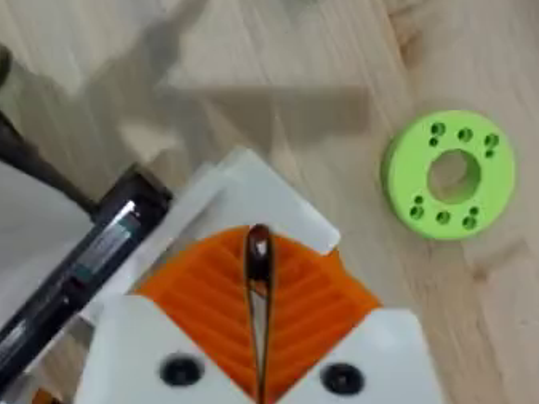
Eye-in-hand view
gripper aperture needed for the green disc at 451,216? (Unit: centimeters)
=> 9.0 centimeters
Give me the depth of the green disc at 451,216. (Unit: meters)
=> 0.398 meters
